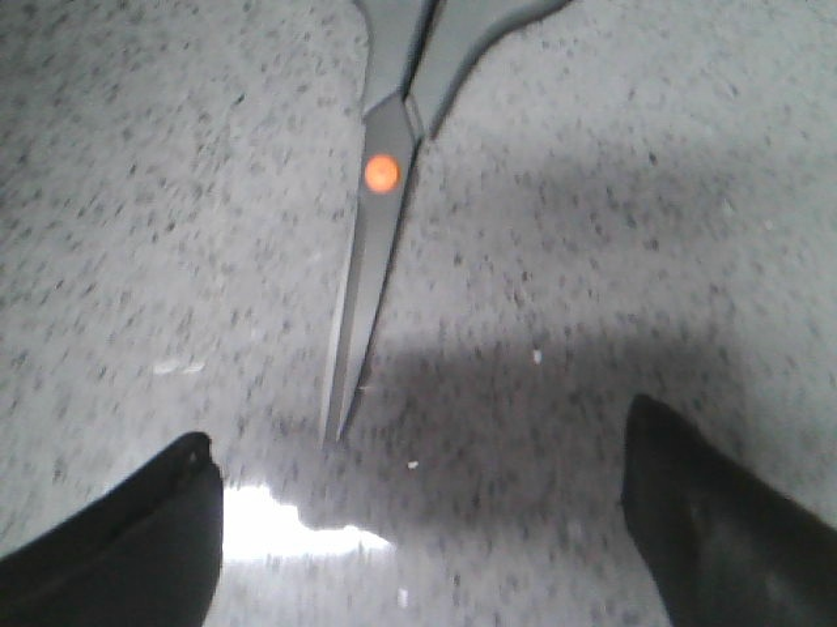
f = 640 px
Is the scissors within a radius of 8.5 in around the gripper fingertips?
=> Yep.
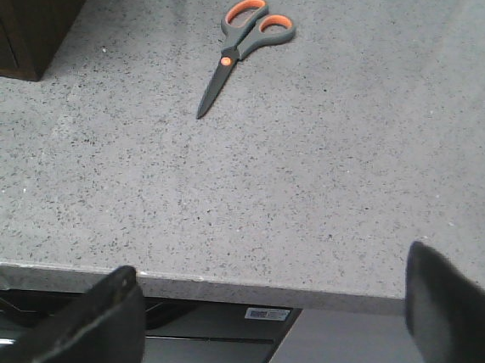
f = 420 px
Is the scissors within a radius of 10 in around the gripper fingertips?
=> Nope.
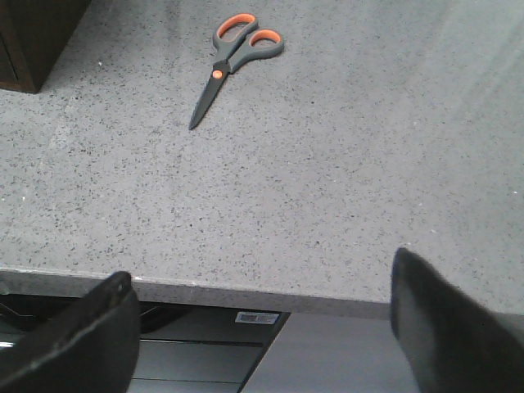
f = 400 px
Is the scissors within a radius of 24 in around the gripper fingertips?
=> Yep.
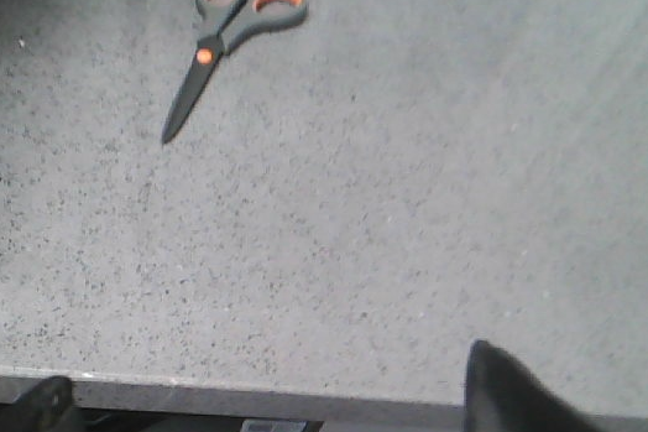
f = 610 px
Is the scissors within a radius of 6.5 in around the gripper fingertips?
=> Nope.
